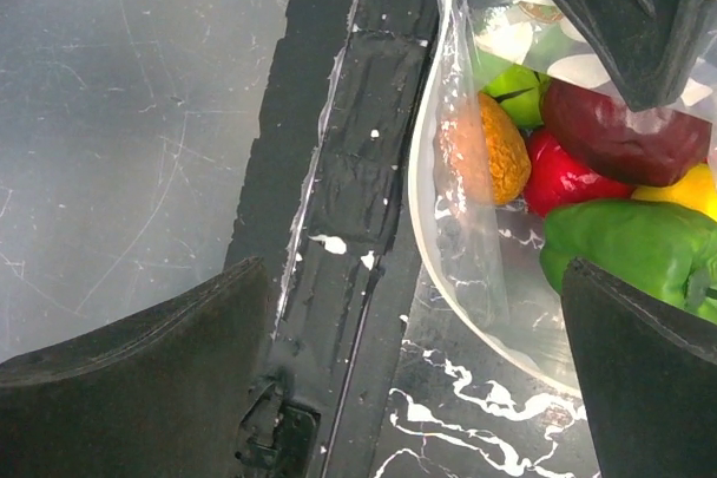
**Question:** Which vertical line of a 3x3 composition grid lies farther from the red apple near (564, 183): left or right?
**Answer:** Left.

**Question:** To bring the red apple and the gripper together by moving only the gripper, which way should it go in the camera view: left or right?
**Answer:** Right.

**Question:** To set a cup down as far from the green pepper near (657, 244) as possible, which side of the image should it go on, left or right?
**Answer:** Left.

